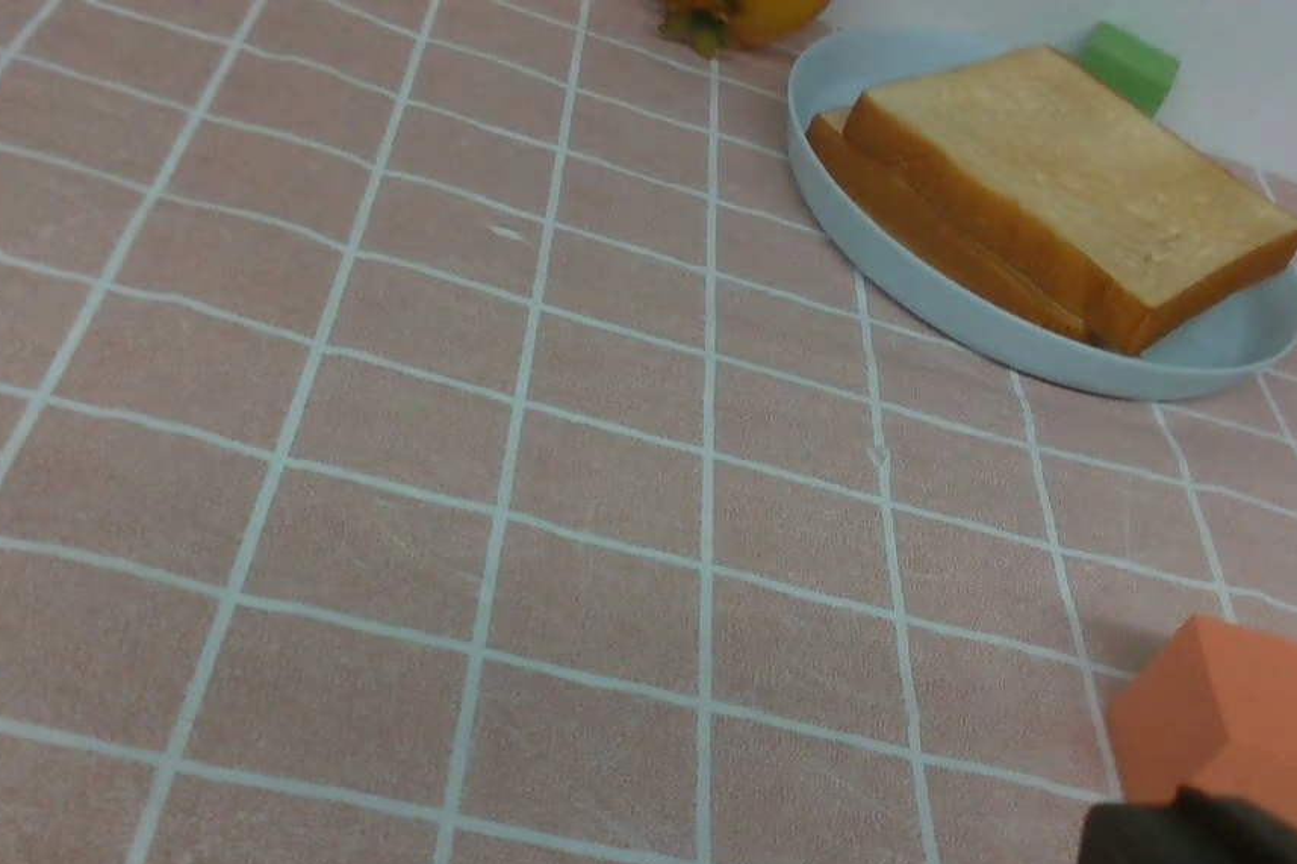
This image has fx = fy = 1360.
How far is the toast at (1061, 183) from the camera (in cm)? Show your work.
Actual size: about 12.7 cm
Edge pixels: (910, 78), (1224, 297)
Size in pixels = sqrt((1224 - 910)^2 + (297 - 78)^2) = 383 px
Depth = focal length * actual size / size in pixels = 1360 * 12.7 / 383 = 45.1 cm
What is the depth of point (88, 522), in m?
0.281
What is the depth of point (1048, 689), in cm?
35.8
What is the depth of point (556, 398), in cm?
37.5
